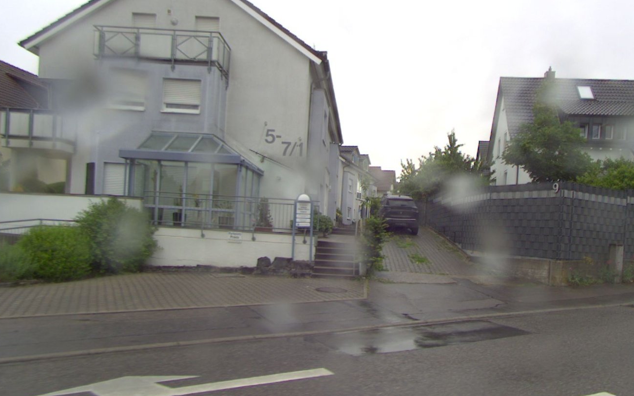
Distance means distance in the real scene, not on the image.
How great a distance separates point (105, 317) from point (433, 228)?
58.4ft

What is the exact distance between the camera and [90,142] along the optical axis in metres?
17.0

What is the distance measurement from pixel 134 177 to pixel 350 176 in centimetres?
3303

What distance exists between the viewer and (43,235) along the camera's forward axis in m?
12.0

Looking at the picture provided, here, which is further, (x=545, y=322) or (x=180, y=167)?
(x=180, y=167)

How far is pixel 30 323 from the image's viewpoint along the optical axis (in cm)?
677

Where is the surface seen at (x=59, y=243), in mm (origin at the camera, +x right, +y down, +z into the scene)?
(-6203, 1069, 11978)

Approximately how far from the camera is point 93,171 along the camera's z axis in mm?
16967

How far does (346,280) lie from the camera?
11.9 metres

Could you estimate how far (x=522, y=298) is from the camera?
33.8 feet

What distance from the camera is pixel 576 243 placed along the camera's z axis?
1301 centimetres

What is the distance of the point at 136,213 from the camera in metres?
14.0

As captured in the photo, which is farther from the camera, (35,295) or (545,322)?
(35,295)

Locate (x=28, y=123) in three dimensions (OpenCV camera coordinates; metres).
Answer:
(-10.13, -2.48, 17.81)

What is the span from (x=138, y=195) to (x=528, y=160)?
11797 mm

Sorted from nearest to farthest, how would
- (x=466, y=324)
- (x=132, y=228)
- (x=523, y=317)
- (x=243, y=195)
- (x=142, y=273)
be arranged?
1. (x=466, y=324)
2. (x=523, y=317)
3. (x=142, y=273)
4. (x=132, y=228)
5. (x=243, y=195)

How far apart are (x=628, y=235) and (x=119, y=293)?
14.1 m

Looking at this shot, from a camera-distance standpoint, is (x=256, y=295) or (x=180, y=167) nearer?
(x=256, y=295)

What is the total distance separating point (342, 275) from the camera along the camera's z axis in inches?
489

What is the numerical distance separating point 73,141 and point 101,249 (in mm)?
7233

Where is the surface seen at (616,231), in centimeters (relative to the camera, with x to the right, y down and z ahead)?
(894, 95, 1376)

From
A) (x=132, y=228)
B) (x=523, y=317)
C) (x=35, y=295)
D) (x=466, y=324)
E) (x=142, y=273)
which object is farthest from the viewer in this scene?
(x=132, y=228)

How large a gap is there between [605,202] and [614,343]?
840cm
